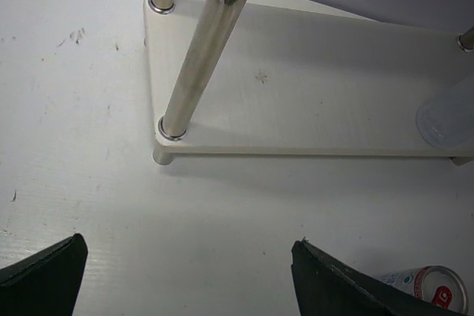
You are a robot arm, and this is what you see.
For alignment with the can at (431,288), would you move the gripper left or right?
right

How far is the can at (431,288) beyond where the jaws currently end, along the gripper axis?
approx. 6.4 cm

